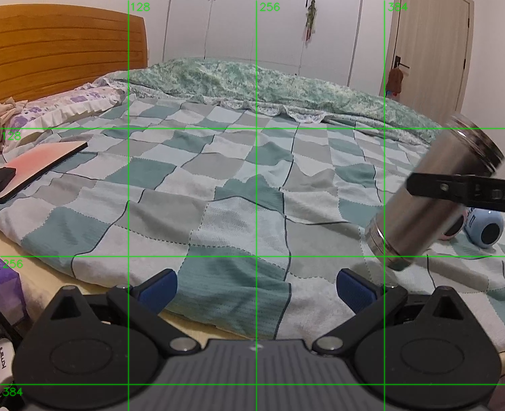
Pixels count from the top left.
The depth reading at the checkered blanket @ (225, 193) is 32 centimetres.
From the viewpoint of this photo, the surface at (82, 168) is 38 centimetres away.
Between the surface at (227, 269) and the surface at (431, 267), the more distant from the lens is the surface at (431, 267).
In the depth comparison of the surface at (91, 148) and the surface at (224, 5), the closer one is the surface at (91, 148).
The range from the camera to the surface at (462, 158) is 14 centimetres.
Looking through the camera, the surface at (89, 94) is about 75 centimetres away.
